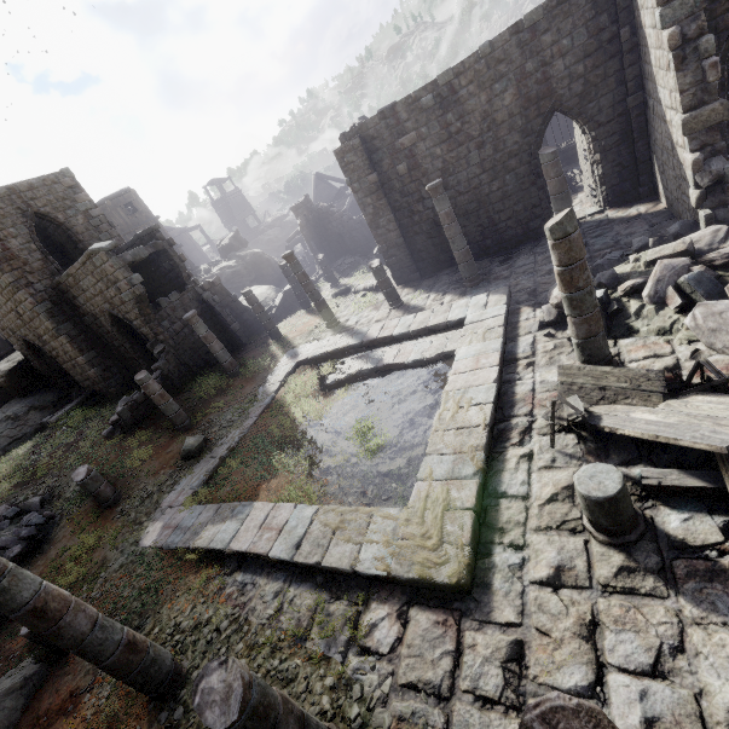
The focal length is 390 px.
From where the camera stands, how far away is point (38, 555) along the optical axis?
1158cm

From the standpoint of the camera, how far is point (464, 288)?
1494cm

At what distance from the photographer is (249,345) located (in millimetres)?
21105

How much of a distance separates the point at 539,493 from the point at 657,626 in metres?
2.22

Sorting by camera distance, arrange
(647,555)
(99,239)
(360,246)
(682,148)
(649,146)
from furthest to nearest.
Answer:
(360,246) → (99,239) → (649,146) → (682,148) → (647,555)

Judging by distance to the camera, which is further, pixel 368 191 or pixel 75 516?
pixel 368 191

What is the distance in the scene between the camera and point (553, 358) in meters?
8.91

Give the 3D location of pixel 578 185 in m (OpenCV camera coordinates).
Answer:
(10.03, -8.39, 18.19)

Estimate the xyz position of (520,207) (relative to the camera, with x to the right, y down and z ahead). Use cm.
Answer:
(619, -624, 1539)

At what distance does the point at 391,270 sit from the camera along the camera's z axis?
18.6m

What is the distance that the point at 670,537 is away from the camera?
4981mm

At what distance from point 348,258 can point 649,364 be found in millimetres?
23235

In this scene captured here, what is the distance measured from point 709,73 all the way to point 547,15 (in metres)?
6.48

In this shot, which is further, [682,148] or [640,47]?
[640,47]

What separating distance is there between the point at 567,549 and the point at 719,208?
8680 mm

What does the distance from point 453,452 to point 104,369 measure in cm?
1953

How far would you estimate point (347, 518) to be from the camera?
7459 mm

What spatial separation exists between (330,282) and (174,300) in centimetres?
1009

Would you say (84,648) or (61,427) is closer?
(84,648)

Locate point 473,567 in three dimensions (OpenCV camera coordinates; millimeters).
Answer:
(1602, 2988, 5685)

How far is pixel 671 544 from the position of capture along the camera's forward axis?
4.91m

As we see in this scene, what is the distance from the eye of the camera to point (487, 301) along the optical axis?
40.4ft

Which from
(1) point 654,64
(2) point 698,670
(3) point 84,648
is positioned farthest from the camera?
(1) point 654,64
